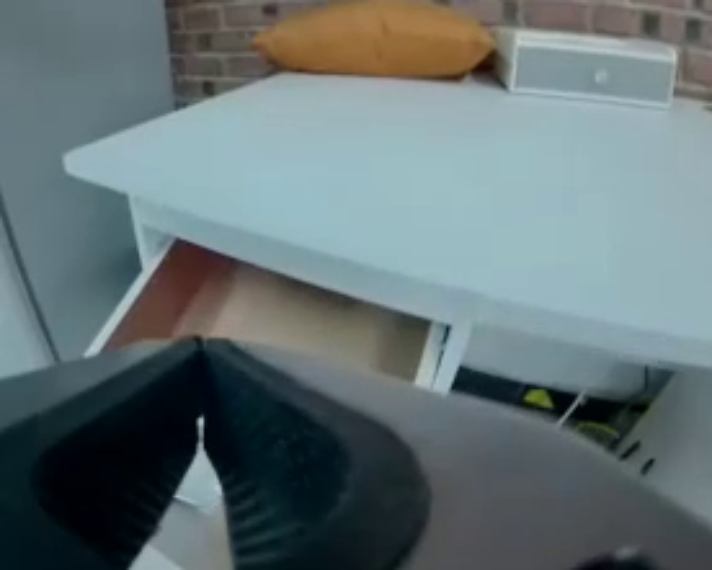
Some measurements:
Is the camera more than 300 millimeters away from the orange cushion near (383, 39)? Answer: yes
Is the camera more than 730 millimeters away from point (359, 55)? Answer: no
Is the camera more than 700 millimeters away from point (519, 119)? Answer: no
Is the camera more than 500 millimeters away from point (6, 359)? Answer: yes
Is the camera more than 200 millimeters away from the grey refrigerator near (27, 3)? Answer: yes
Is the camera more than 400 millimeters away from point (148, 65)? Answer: yes
